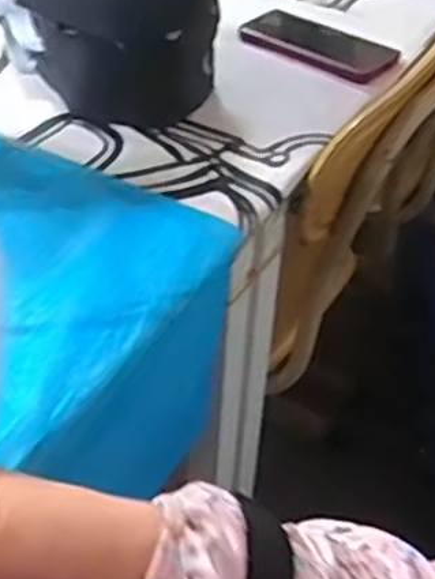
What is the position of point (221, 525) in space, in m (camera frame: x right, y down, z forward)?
(0.001, 0.093, 0.329)

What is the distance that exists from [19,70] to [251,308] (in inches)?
13.19

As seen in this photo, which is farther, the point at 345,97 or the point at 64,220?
the point at 345,97

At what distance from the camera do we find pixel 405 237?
1.246 metres

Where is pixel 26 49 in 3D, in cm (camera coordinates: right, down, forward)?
(-19.1, -24.0, 81.0)

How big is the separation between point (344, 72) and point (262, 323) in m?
0.268

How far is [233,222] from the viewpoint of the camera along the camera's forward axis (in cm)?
65.7

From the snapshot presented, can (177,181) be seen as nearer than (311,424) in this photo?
Yes

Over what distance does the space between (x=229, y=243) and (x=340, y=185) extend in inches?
6.97

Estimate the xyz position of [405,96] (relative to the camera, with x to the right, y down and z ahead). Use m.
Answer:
(0.169, -0.175, 0.746)

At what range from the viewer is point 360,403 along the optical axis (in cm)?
137.2

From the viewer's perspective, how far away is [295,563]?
34.4 cm

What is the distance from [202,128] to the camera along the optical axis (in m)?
0.760

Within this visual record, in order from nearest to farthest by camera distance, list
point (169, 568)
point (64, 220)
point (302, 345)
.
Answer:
point (169, 568), point (64, 220), point (302, 345)

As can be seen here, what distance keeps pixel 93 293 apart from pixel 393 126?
33.8 cm

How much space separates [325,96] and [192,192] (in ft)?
0.725

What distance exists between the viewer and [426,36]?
0.873 meters

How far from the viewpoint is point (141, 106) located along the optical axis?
73.6cm

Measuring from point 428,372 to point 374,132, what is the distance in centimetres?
69.3

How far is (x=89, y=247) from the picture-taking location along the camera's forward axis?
0.632 meters

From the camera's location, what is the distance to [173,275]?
0.604m

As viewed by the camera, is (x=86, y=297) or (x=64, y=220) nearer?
(x=86, y=297)

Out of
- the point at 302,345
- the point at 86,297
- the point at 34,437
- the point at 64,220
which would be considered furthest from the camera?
the point at 302,345
